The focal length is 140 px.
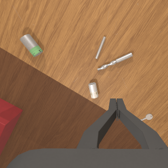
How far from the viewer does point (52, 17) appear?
0.435 m

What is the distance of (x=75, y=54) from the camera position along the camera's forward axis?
460mm

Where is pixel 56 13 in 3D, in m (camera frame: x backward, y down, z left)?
(-0.429, -0.209, 0.078)

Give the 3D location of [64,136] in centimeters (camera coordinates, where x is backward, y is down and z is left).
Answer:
(-142.7, 52.2, 18.6)

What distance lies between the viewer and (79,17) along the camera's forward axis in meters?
0.417

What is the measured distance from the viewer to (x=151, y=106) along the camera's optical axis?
46.5cm

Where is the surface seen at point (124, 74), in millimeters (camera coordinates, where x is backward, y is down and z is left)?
(-447, -31, -138)

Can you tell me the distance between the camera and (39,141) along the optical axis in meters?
1.510

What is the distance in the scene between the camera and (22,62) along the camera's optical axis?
1228 millimetres

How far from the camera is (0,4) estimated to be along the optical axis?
0.456 m

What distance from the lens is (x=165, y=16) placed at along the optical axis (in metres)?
0.361

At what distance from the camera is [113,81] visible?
0.464 m
